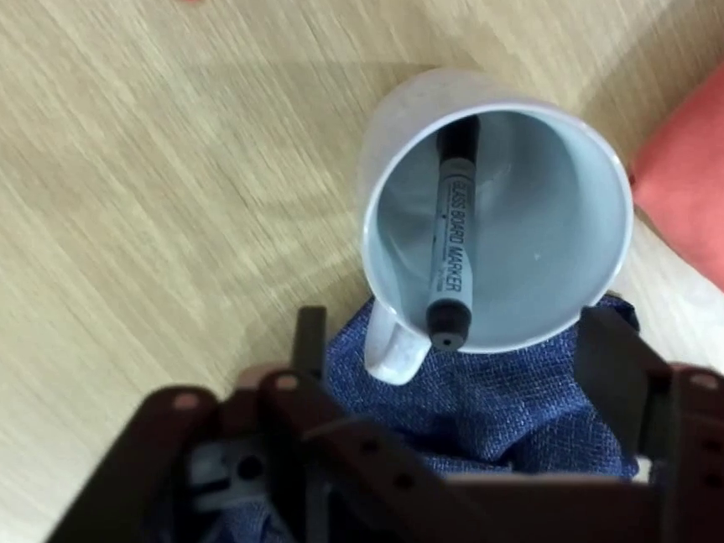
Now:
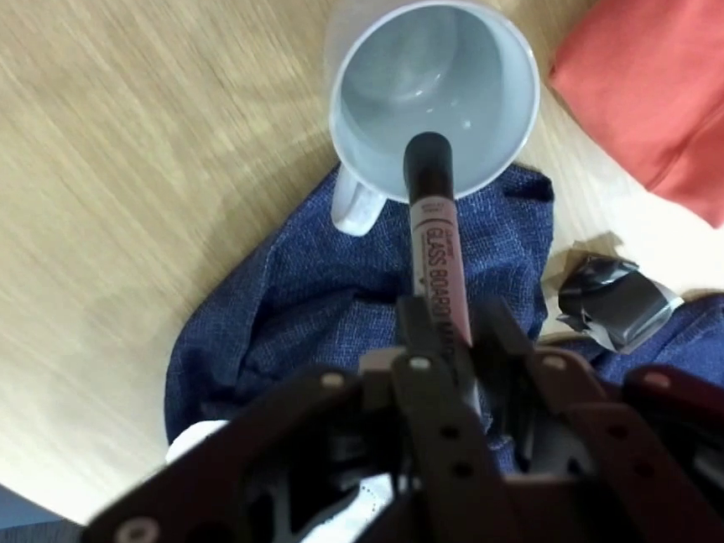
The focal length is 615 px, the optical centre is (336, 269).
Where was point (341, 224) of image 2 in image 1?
[376, 370]
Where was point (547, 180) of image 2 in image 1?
[629, 306]
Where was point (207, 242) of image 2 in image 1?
[229, 378]
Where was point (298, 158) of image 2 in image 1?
[331, 282]
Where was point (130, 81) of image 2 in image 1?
[145, 202]
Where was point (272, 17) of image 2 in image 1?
[301, 130]
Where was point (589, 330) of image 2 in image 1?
hidden
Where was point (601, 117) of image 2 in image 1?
[696, 234]
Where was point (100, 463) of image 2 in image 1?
out of view
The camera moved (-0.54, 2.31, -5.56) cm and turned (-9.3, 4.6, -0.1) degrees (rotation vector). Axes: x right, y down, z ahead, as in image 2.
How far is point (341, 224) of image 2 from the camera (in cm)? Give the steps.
Same point in image 1: (376, 370)
Lens distortion: small
With the camera's turn undone = (376, 370) rotated by (9.3, -4.6, 0.1) degrees = (326, 269)
Parallax in y = 269 - 224 = 45 px
Pixels from centre = 269 - 269 = 0 px
Depth = (focal length · move down - pixels from centre · move ahead) / parallax = (615 · 2.31 - 0 · (-5.56)) / 45 = (1420.65 - 0) / 45 = 1420.65 / 45 = 31.6 cm
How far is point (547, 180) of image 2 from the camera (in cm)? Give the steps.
Same point in image 1: (629, 306)
Lens distortion: small
With the camera's turn undone = (629, 306) rotated by (9.3, -4.6, 0.1) degrees = (571, 207)
Parallax in y = 207 - 180 = 27 px
Pixels from centre = 207 - 269 = -62 px
Depth = (focal length · move down - pixels from centre · move ahead) / parallax = (615 · 2.31 - (-62) · (-5.56)) / 27 = (1420.65 - 344.72) / 27 = 1075.93 / 27 = 39.8 cm
